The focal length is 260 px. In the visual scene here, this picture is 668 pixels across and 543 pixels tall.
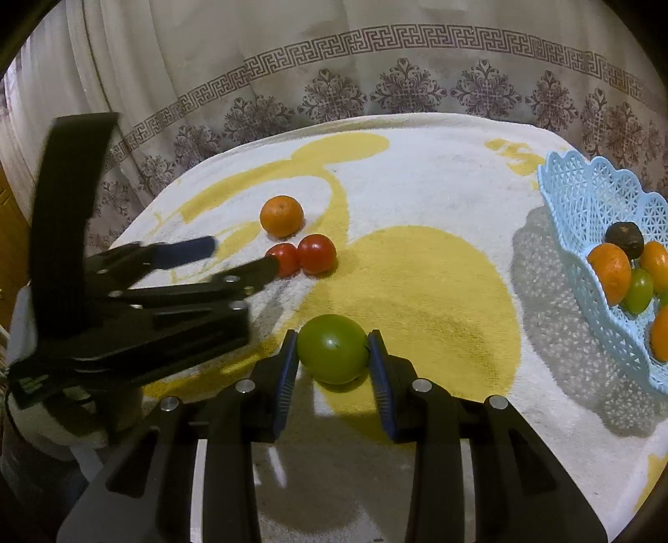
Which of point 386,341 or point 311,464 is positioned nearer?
point 311,464

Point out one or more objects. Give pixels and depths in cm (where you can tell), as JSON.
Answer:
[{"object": "blue basket", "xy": [585, 201]}, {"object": "green fruit", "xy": [333, 349], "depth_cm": 11.0}, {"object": "towel", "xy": [418, 176], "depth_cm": 24.3}]

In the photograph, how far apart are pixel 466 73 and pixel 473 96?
50 mm

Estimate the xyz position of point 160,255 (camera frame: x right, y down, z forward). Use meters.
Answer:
(-0.126, -0.014, 0.160)

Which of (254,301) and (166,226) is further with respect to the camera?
(166,226)

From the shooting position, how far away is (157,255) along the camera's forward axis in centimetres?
15.7

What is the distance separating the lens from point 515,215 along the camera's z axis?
171 millimetres

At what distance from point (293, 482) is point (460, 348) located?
0.12m

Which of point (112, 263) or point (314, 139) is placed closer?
point (112, 263)

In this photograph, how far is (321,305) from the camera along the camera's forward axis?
0.17 metres

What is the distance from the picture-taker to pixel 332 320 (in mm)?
118

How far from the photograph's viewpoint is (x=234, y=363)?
0.519 ft

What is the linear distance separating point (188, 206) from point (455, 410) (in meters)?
0.40

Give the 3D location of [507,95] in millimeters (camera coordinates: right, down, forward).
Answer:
(342, -345, 314)

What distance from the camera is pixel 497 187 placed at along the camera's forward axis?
7.71 inches

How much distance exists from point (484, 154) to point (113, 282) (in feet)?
1.18

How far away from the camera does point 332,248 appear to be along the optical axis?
0.18 metres

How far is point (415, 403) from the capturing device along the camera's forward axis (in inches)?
2.84
